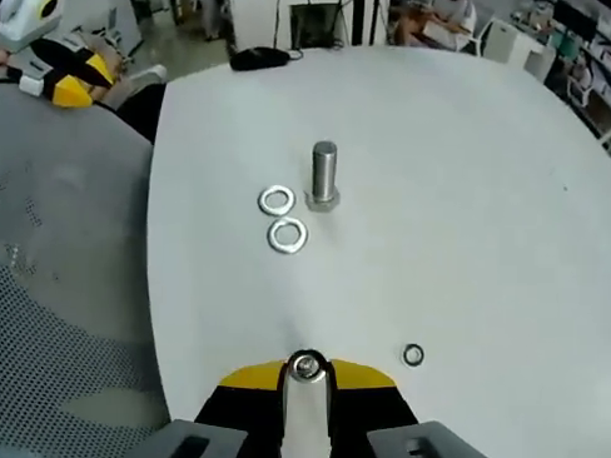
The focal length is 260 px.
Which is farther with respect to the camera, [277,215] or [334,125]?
[334,125]

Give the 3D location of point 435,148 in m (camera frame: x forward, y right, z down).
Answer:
(0.305, 0.167, -0.106)

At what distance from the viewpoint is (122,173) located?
0.265 metres

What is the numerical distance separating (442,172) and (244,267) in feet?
0.801

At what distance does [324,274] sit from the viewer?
217 millimetres

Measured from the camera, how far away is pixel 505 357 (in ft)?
0.553

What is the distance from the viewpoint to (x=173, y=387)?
0.164 meters

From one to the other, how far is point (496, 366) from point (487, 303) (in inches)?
2.35

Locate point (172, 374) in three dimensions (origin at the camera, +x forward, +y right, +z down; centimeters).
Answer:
(17.0, -10.6, 11.5)

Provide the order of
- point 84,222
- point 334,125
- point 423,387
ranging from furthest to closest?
1. point 334,125
2. point 84,222
3. point 423,387

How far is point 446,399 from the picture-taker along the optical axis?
0.156m

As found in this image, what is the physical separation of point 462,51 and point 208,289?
9.097 feet

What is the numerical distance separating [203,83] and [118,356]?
17.96 inches

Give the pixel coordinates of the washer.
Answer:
[306, 367]

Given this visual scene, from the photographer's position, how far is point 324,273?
0.712ft

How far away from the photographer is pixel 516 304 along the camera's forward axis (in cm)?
19.4

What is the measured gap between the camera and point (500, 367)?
0.164 m
